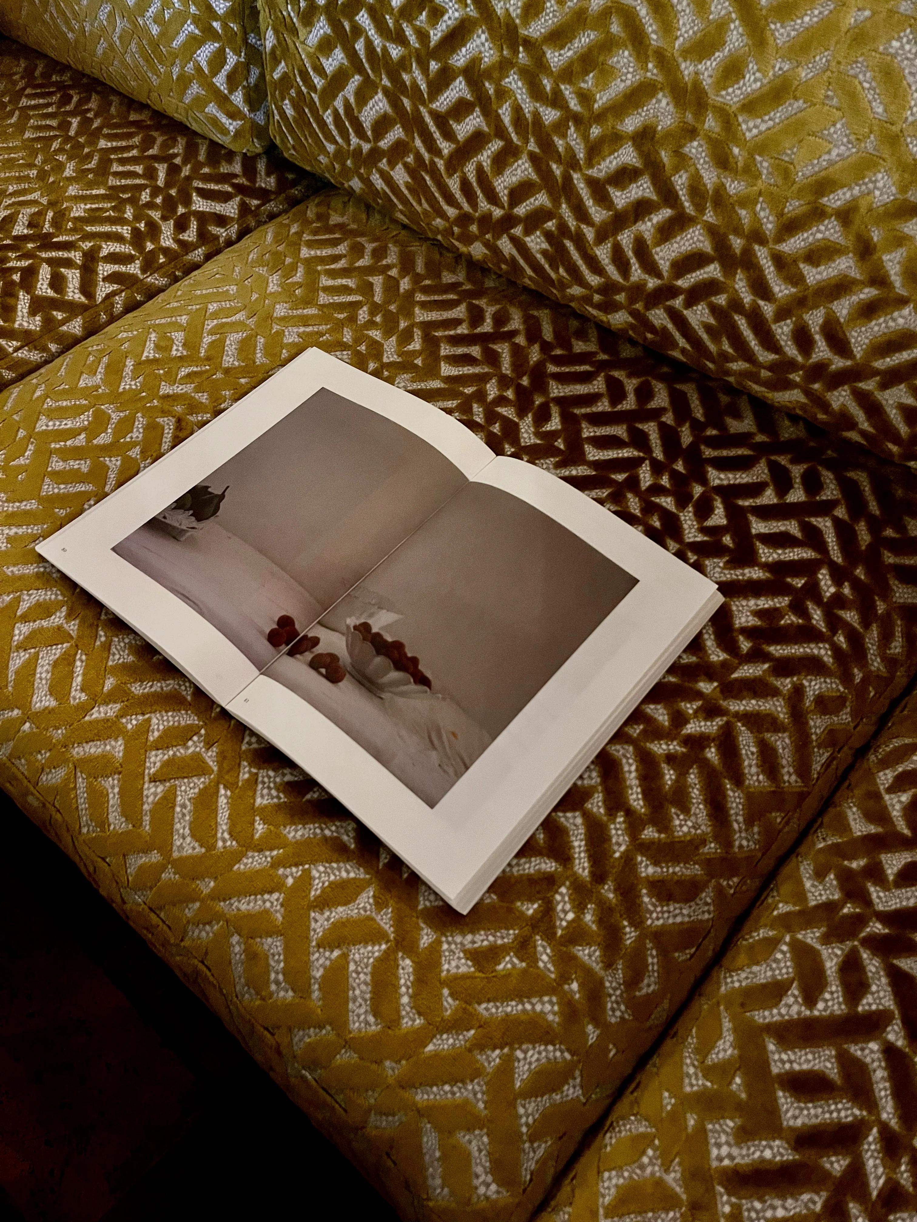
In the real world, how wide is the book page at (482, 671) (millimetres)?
About 185 mm.
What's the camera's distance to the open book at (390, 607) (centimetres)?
Somewhere near 75.4 cm.
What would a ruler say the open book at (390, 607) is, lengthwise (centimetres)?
Somewhere around 36.3 cm.
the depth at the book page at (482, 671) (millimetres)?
Around 728 mm.
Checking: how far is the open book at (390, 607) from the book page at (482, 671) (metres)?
Just about 0.077 m.
